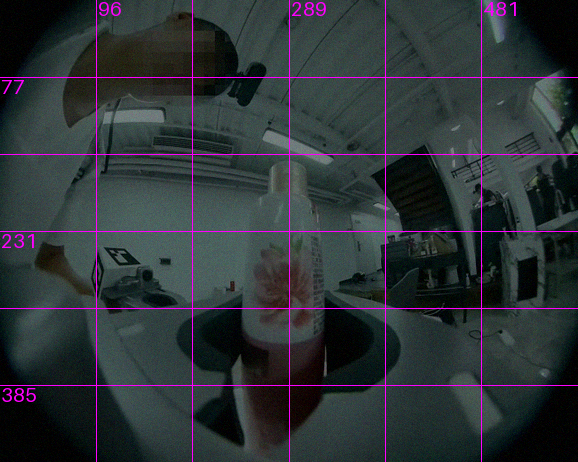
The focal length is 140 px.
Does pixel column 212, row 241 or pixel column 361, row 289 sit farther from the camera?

Pixel column 361, row 289

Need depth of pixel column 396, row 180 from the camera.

2.71 m

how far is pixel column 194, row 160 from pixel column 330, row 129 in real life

2.20 m

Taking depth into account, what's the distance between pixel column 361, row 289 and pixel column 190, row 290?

3.26 m

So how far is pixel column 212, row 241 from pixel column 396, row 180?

4.18 m

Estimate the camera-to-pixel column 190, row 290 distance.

1.80 m

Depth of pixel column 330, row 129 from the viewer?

1.77 m

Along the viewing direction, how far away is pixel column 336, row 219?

3.78 m

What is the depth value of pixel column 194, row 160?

1.80 m

